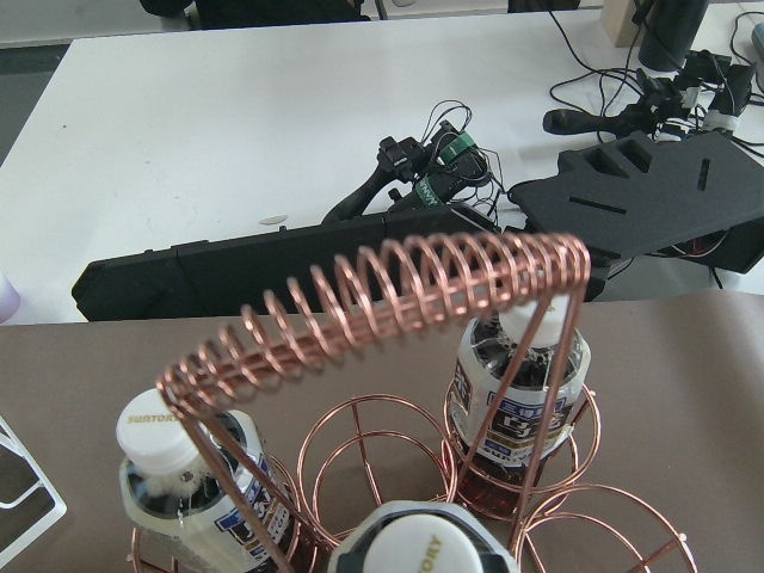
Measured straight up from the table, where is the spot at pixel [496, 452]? 0.121 m
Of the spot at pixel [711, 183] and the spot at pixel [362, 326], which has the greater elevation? the spot at pixel [362, 326]
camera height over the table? 0.412 m
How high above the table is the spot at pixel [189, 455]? 0.204 m
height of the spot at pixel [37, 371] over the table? 0.000 m
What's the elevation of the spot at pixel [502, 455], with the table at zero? 0.121 m
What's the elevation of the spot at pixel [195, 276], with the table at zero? 0.018 m
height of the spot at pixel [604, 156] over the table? 0.016 m
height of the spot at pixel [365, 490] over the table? 0.000 m
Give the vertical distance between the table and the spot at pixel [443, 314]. 0.319 m
